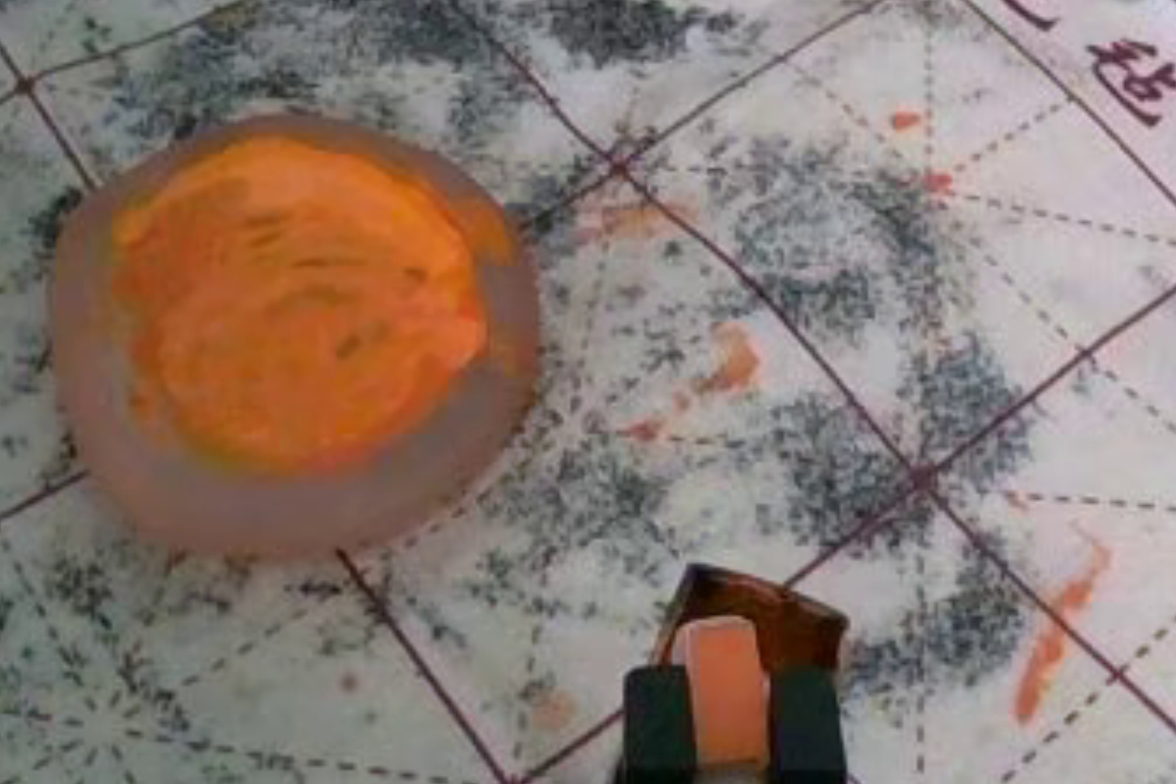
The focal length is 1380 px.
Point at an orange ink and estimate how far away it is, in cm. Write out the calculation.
Position in the image: (295, 281)
Edges: (129, 335), (472, 266)
Apparent size = √((472 - 129)² + (335 - 266)²) = 350 px
Physical size ≈ 6.7 cm
Depth = focal length · physical size / apparent size = 1380 · 6.7 / 350 = 26.4 cm
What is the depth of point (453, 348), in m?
0.267
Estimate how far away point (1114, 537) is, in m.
0.266
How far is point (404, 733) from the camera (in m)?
0.236
